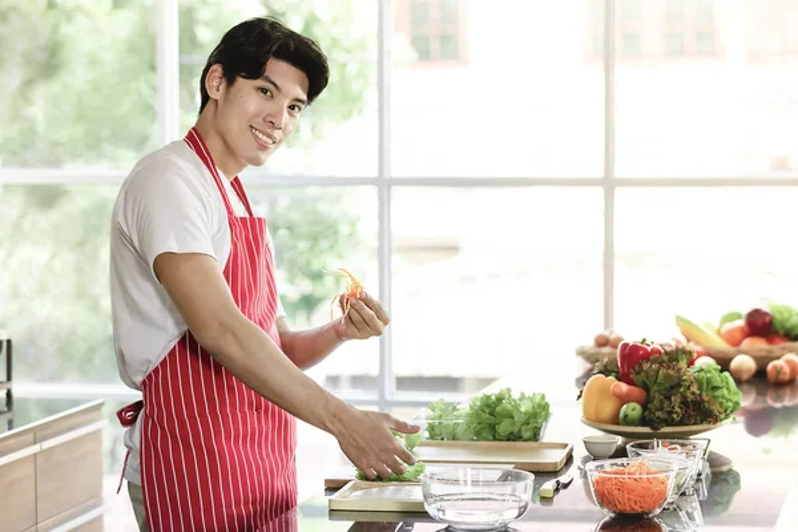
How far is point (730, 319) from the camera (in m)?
3.975
